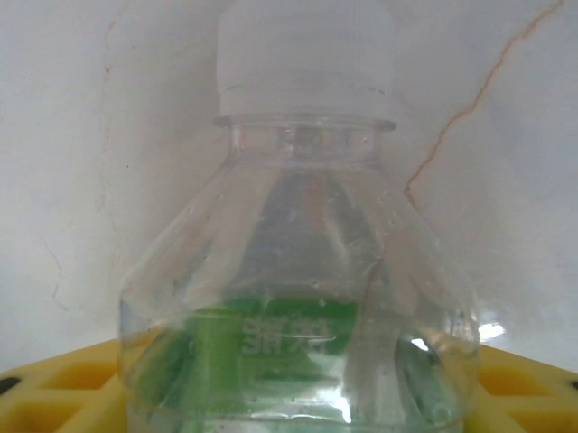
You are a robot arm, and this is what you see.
[INFO] Euclidean distance the spot at pixel x=191, y=218 to the green-labelled bottle at x=302, y=271 (centimetres): 4
[INFO] the spot at pixel x=559, y=210 ↔ the spot at pixel x=485, y=196 distance (centimetres): 2
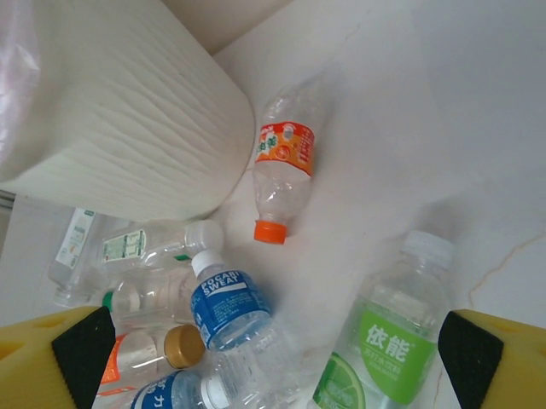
[INFO] Euclidean distance the green-labelled bottle at x=392, y=341 to the orange-capped bottle at x=281, y=162 (centimetres): 17
[INFO] the blue Pocari Sweat bottle at x=229, y=309 ↔ the spot at pixel x=380, y=83 distance (centimetres): 26
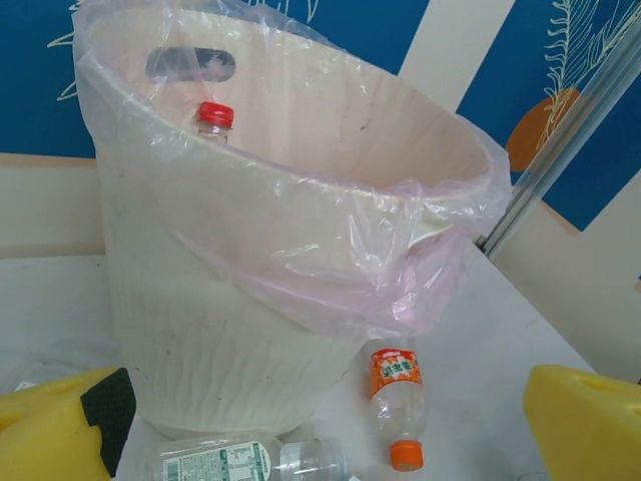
[INFO] Euclidean distance the white-labelled bottle at x=235, y=461 to the bin at x=249, y=331 (centimetres): 13
[INFO] the spot at pixel x=546, y=395 ↔ the orange-capped bottle at x=396, y=400 distance (centimetres): 33
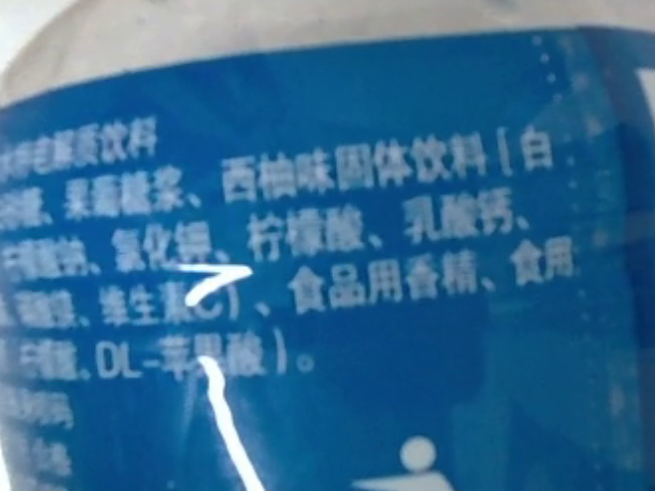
[INFO] Euclidean distance the spot at pixel x=54, y=48 to the spot at pixel x=578, y=476 (centimetres): 5
[INFO] the blue-labelled bottle at x=375, y=378 ↔ the spot at pixel x=618, y=102 distance (centimetres): 3
